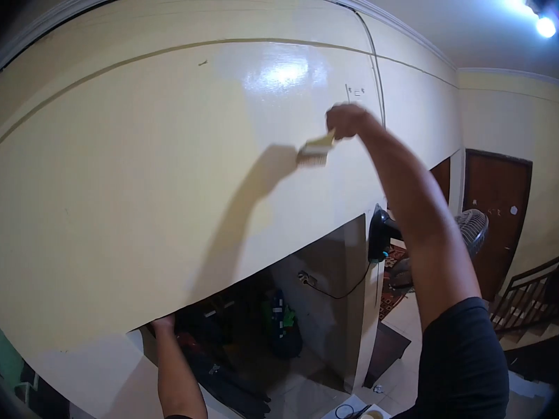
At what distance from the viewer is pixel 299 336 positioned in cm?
210.1

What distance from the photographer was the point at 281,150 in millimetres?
538

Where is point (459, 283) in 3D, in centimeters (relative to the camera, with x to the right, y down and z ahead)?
(19.1, 7.8, 15.7)

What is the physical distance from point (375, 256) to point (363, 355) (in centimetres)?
96.4

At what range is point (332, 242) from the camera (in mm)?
1009

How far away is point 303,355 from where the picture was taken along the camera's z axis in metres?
2.091

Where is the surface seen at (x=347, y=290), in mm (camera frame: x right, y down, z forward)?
(376, 444, 1085)

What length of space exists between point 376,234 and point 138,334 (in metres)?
0.940

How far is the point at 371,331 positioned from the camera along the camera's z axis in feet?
3.781

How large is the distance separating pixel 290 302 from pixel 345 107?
2.082 meters

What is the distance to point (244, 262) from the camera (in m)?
0.539

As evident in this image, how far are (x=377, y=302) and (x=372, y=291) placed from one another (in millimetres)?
147

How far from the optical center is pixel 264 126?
51.0 centimetres

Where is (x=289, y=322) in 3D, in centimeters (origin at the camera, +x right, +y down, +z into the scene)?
(11.1, 121.3, 208.5)

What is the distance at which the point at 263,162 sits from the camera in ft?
1.705

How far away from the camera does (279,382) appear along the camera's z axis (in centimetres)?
203.3
